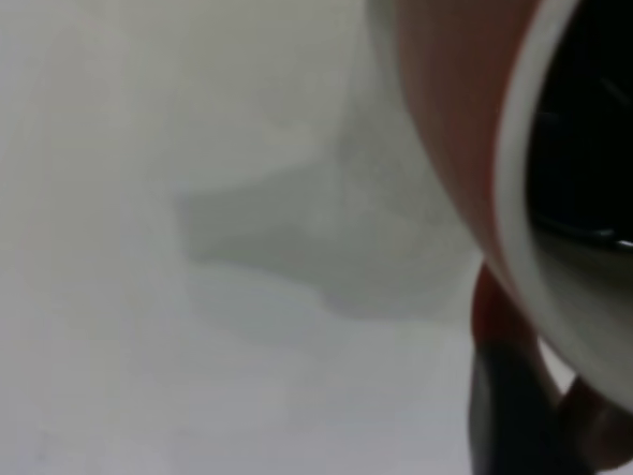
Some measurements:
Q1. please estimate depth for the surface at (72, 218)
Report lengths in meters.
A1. approximately 0.193 meters

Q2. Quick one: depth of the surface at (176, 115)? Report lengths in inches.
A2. approximately 6.8 inches

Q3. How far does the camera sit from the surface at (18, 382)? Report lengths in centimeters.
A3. approximately 22.9 centimeters

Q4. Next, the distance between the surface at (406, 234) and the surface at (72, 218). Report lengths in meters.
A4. approximately 0.096 meters

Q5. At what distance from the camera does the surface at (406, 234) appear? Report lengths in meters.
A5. approximately 0.186 meters

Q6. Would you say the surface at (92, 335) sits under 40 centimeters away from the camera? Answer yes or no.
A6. yes

